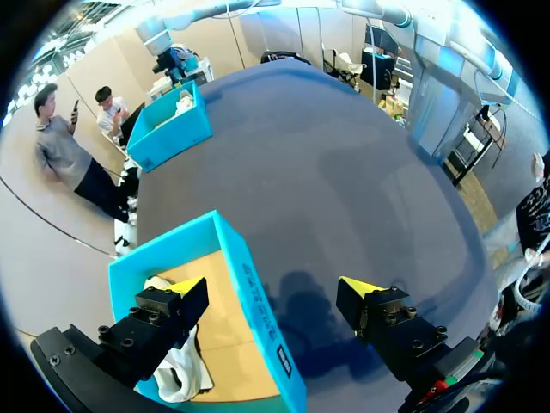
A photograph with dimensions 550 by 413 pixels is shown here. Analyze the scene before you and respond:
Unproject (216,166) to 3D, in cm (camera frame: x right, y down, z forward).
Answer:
(-17.1, -13.2, 51.3)

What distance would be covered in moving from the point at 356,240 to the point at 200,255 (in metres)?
0.34

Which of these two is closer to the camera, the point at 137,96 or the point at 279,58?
the point at 279,58

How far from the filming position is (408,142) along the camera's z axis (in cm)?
45.2

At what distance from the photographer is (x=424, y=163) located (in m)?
0.41

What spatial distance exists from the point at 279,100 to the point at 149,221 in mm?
651

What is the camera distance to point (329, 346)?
267 mm

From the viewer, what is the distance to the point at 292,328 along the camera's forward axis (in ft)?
0.97

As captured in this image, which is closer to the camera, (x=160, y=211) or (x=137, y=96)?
(x=160, y=211)

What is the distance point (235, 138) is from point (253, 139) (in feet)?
0.23

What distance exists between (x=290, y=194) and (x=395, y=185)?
283 millimetres

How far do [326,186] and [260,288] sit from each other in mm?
276

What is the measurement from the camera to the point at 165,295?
0.07m

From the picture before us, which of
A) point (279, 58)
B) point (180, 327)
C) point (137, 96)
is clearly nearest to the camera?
point (180, 327)

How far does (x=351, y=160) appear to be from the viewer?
0.45m

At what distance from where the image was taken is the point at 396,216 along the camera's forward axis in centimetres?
36.0

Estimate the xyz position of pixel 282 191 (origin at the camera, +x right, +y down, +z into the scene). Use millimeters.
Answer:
(21, -47, 437)

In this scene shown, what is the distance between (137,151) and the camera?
478mm

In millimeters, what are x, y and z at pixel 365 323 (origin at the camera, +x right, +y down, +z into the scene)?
(46, 56, 69)

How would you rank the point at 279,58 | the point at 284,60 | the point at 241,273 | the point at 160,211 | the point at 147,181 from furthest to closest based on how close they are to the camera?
1. the point at 279,58
2. the point at 284,60
3. the point at 147,181
4. the point at 160,211
5. the point at 241,273

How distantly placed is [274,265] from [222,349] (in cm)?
22.0

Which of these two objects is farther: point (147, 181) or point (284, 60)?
point (284, 60)

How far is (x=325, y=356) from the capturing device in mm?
258
